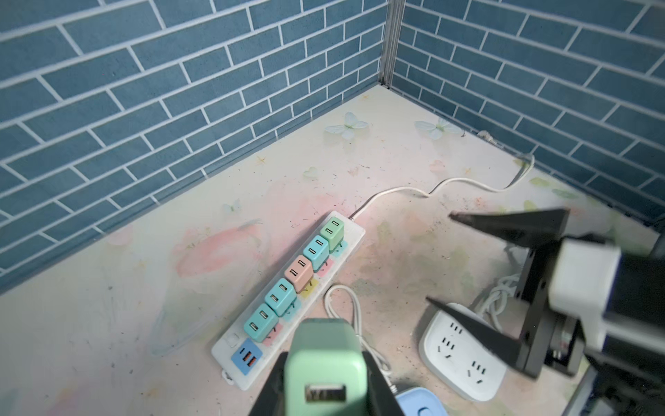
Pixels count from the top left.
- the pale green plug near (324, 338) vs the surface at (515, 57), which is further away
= surface at (515, 57)
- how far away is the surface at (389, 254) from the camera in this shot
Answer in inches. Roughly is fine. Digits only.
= 17
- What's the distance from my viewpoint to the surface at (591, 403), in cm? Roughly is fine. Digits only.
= 31
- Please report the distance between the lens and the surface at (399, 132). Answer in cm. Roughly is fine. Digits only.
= 63
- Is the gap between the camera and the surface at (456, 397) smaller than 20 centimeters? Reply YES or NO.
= NO.
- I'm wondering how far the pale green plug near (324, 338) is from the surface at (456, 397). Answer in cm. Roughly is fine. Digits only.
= 36
